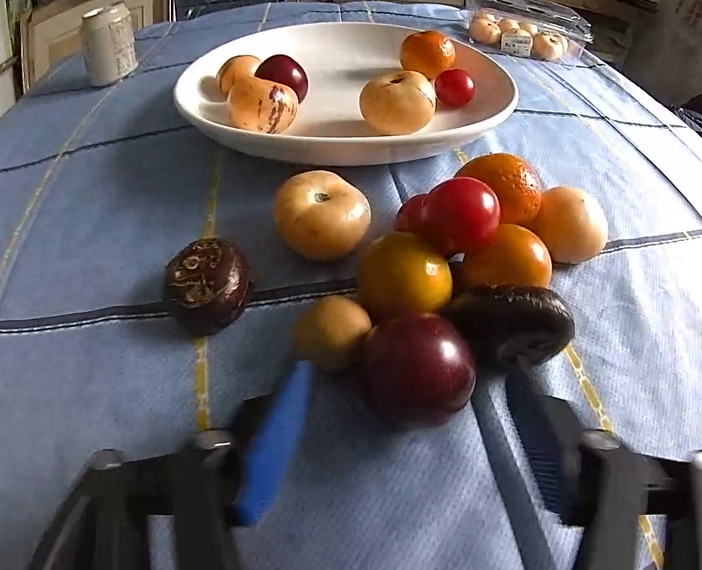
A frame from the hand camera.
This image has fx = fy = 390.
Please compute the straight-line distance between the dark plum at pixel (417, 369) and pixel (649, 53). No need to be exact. The straight-line distance between the dark plum at pixel (417, 369) and pixel (649, 53) is 1847 mm.
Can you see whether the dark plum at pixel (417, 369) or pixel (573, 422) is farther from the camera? Checking the dark plum at pixel (417, 369) against pixel (573, 422), the farther from the camera turns out to be the dark plum at pixel (417, 369).
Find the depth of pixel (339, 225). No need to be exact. Pixel (339, 225) appears at a camera distance of 162 mm.
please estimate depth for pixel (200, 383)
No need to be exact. Pixel (200, 383) has a depth from the camera of 144 mm.
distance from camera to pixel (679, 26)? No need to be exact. The distance between the lens and pixel (679, 26) is 849 mm.
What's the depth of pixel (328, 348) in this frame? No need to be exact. By my estimate, pixel (328, 348) is 134 mm from the camera.
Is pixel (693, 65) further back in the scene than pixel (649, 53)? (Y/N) N
